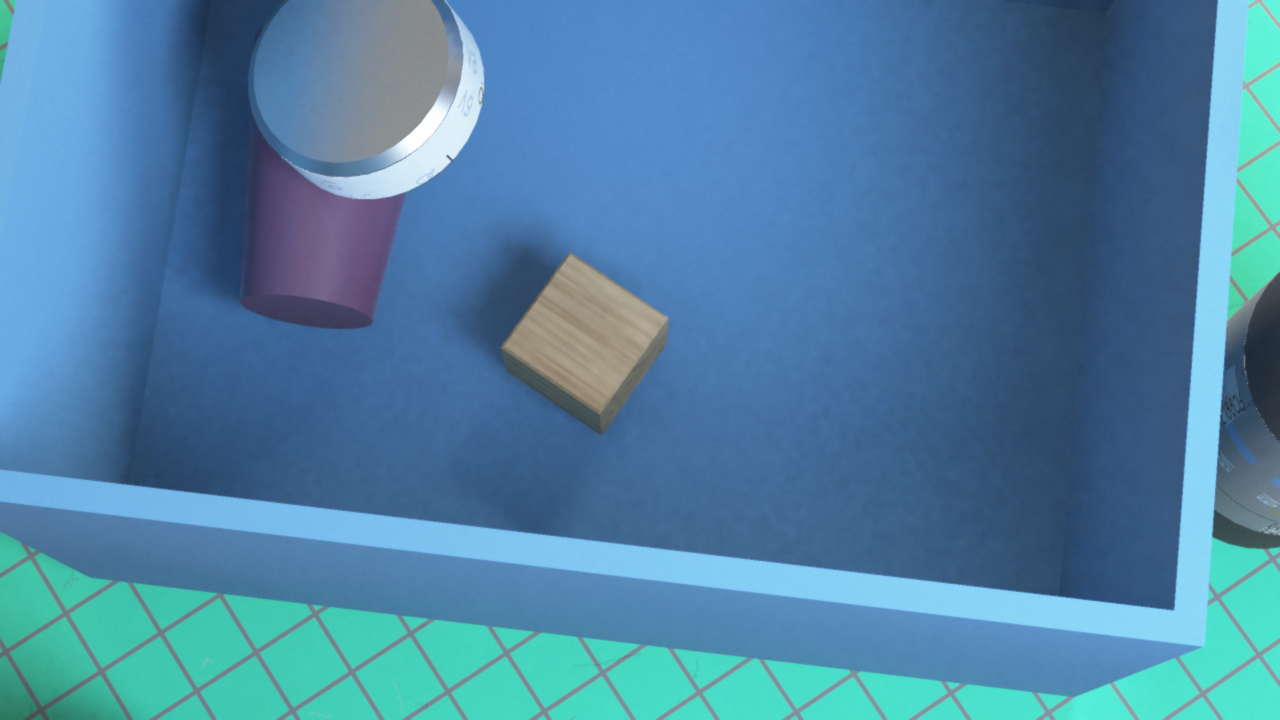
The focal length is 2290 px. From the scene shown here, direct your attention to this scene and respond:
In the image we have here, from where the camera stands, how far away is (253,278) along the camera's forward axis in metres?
0.895

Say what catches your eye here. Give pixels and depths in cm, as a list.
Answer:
- can [366, 91]: 84.7 cm

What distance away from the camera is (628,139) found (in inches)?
38.03

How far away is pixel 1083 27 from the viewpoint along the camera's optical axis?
0.976 m

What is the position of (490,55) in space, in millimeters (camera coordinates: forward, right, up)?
(974, -64, 129)

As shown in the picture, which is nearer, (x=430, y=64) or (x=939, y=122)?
(x=430, y=64)

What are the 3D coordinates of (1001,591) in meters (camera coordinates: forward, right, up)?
(0.707, 0.112, -0.071)

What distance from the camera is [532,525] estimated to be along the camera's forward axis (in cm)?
93.1

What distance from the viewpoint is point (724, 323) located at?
94.9cm

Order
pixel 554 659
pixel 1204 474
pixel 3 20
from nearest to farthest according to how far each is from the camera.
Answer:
pixel 1204 474
pixel 554 659
pixel 3 20

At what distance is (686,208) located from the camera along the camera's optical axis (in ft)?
3.147

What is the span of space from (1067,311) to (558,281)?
0.703 ft

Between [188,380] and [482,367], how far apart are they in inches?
4.77

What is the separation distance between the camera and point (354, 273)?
0.895 metres

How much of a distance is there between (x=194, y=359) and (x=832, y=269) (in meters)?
0.267

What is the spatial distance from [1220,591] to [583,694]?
26.1cm

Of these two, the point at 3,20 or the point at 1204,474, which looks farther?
the point at 3,20

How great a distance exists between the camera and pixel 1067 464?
0.935m
